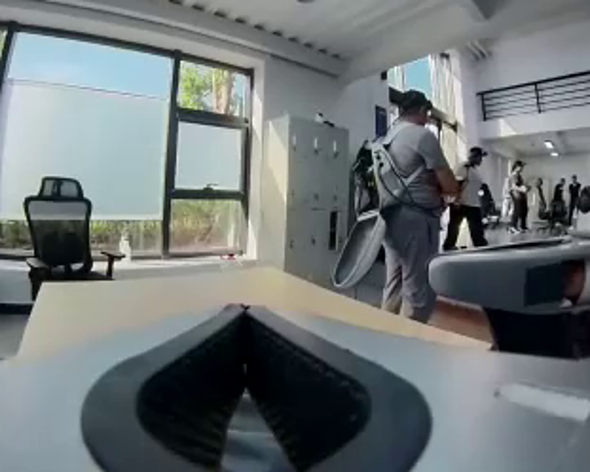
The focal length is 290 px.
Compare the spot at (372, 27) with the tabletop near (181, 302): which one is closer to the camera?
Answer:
the tabletop near (181, 302)
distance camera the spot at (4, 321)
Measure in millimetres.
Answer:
1527mm
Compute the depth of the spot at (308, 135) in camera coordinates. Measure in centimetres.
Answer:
264.8cm
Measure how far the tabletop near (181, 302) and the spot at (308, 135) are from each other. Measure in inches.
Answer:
85.4in
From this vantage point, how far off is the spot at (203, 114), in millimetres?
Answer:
2650mm
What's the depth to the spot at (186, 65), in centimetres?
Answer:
246.1cm
